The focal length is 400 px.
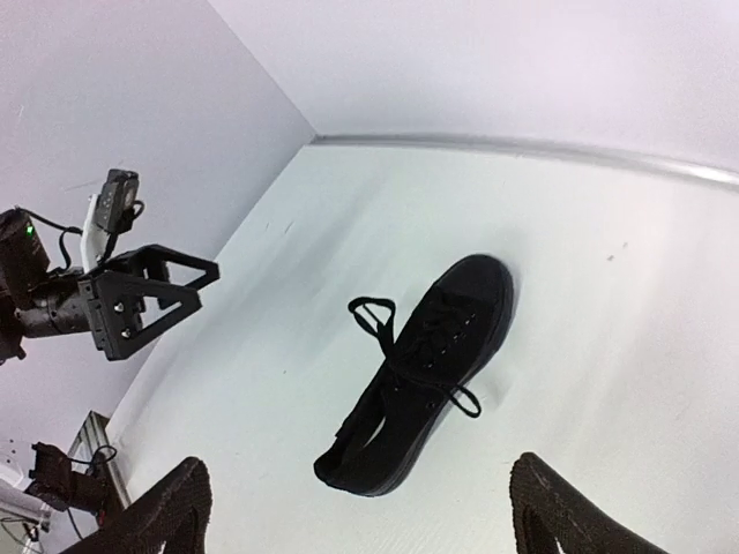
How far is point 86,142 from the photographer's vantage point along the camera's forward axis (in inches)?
21.04

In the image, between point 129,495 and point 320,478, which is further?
point 129,495

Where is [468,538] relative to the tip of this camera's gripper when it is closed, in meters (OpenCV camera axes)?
(0.082, 0.155, 0.168)

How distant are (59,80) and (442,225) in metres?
0.648

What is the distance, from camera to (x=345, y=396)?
401 mm

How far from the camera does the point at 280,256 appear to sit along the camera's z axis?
60.4 centimetres

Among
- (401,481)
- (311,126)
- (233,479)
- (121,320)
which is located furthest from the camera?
(311,126)

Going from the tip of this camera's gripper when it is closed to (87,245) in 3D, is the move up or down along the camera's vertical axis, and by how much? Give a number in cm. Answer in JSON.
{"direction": "up", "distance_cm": 7.8}

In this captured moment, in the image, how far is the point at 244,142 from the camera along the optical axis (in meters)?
0.742

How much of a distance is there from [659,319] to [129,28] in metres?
0.845

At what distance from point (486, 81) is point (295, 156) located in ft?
1.456

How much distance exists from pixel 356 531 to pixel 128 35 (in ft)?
2.604

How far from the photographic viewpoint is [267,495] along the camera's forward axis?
0.378 m

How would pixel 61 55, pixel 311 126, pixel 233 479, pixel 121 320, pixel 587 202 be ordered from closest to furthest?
pixel 121 320, pixel 587 202, pixel 233 479, pixel 61 55, pixel 311 126

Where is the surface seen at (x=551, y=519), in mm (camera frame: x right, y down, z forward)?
(45, 57, 75)

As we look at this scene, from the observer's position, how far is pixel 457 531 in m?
0.269

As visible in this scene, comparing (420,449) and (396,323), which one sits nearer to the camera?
(420,449)

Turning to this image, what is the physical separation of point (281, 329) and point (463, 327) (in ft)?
0.858

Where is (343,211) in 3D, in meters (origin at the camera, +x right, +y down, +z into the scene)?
(-0.026, -0.097, 0.581)

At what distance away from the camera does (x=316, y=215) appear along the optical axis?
2.014 ft

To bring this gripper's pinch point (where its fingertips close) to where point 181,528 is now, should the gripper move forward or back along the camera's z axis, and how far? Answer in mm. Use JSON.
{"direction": "back", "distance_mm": 22}

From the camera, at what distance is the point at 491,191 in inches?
17.68

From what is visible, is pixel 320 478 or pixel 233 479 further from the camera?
pixel 233 479

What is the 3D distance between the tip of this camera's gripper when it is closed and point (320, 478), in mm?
263

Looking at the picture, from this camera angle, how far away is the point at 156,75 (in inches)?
22.95

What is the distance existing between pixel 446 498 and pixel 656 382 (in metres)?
0.195

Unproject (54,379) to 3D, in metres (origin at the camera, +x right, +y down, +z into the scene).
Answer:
(-0.572, 0.189, 0.575)
